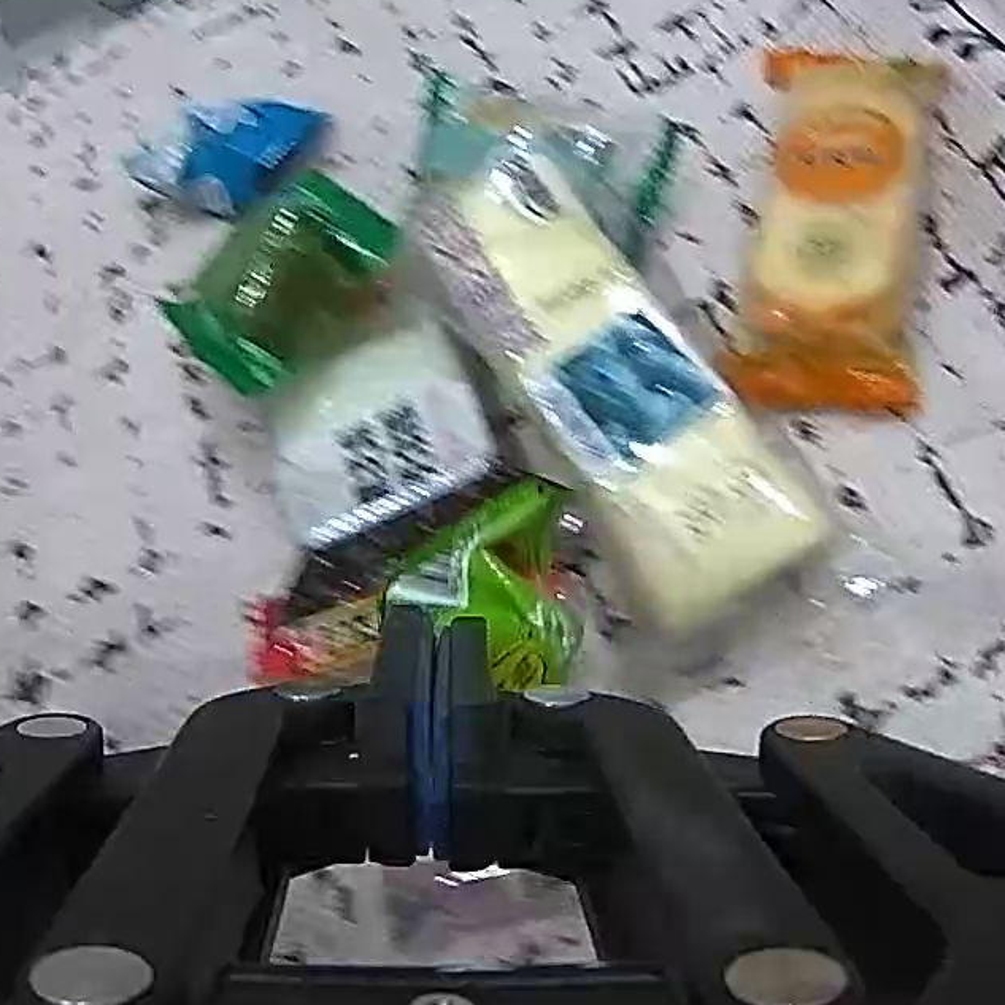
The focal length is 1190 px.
More than 0.9 inches wide: is that true of the green packet at <289, 289>?
1: No
2: Yes

2

What's the range from the camera to the orange biscuit pack at <835, 240>?
1: 17.4 inches
2: 10.3 inches

2

What is the direct line distance between the green packet at <289, 289> and the orange biscuit pack at <835, 240>?
1: 3.6 inches
2: 5.1 inches
3: 2.6 inches

2

